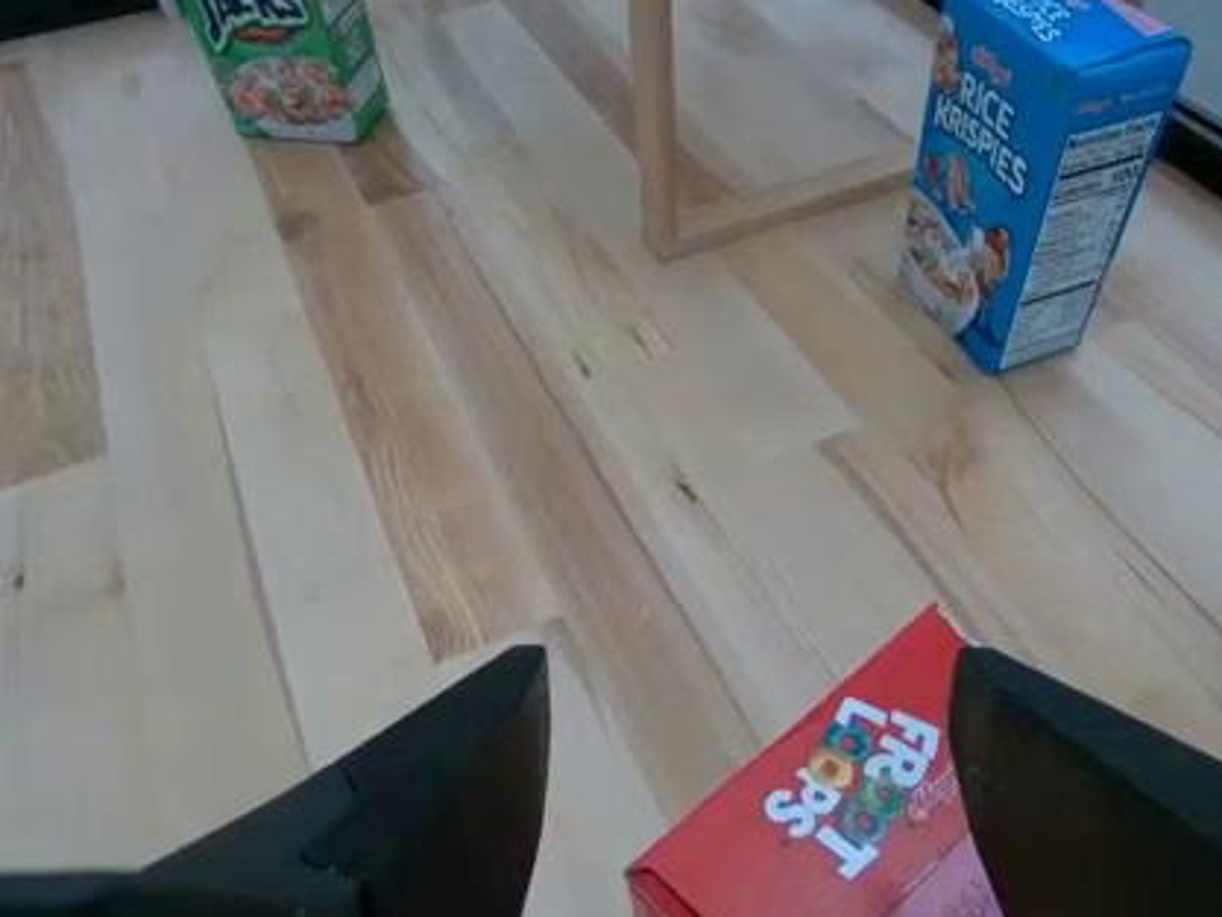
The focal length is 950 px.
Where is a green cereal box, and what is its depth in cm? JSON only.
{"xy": [288, 42], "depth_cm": 46.6}
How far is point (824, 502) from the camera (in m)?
0.340
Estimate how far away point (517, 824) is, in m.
0.090
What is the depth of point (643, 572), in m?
0.325
